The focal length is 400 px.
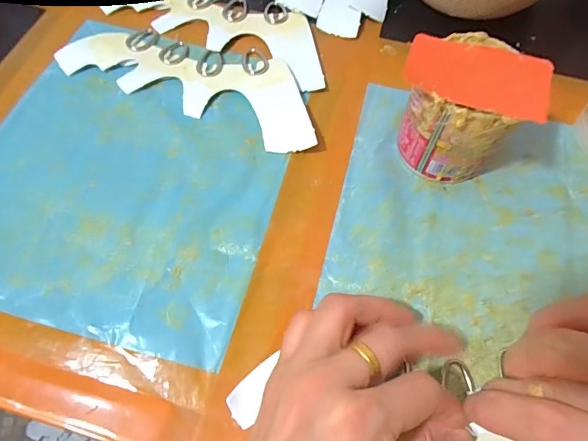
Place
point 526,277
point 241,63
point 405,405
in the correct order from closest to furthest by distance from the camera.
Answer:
point 405,405
point 526,277
point 241,63

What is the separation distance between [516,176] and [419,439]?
7.55 inches

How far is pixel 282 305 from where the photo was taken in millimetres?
247

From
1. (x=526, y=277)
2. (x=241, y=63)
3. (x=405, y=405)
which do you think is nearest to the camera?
(x=405, y=405)

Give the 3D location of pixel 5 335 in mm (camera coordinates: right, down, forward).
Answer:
(-172, 68, 240)

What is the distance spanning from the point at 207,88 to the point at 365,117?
0.13 meters

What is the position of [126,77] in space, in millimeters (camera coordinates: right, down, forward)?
(-134, -115, 323)

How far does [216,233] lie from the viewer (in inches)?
10.58

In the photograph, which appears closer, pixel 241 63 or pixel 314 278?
pixel 314 278

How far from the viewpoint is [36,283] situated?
0.26m

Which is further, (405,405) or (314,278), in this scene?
(314,278)

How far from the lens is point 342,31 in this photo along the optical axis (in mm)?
349

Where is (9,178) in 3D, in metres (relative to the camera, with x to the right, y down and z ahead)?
(-0.203, -0.030, 0.287)

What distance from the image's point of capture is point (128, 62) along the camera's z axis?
0.33 m

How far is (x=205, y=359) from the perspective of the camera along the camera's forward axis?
234 millimetres

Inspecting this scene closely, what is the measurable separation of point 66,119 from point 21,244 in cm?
10.5

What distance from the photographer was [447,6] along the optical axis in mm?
343

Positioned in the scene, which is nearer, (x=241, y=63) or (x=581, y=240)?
(x=581, y=240)

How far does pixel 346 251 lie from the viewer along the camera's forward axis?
0.26 meters

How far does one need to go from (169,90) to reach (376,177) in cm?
17.9

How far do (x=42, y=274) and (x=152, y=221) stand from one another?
0.07 metres

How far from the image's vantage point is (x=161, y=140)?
303 mm

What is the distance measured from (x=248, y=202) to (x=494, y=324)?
0.17 meters
